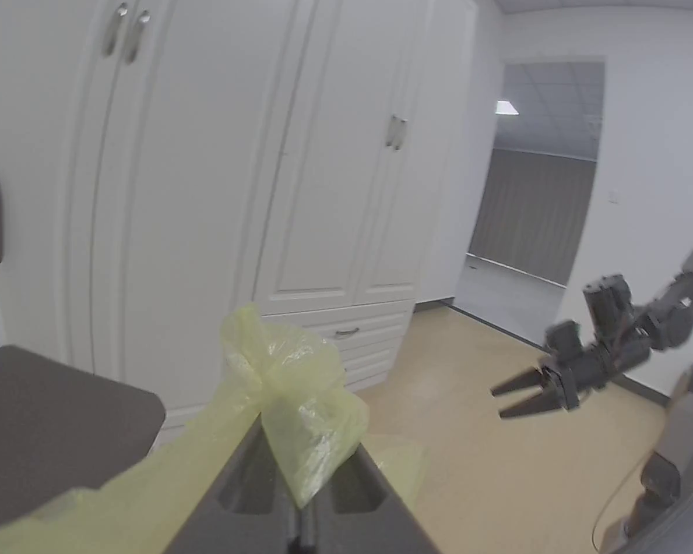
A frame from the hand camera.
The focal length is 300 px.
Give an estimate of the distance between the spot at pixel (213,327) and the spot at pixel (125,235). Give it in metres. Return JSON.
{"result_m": 0.328}

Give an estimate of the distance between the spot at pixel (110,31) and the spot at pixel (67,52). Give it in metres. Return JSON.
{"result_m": 0.091}

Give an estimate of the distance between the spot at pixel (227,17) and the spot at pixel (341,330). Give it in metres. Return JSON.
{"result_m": 0.985}

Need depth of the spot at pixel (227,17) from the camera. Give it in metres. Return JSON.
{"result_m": 0.467}

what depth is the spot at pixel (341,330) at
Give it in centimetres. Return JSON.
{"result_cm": 107.9}

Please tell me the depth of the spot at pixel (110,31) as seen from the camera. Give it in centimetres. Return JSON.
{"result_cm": 33.5}

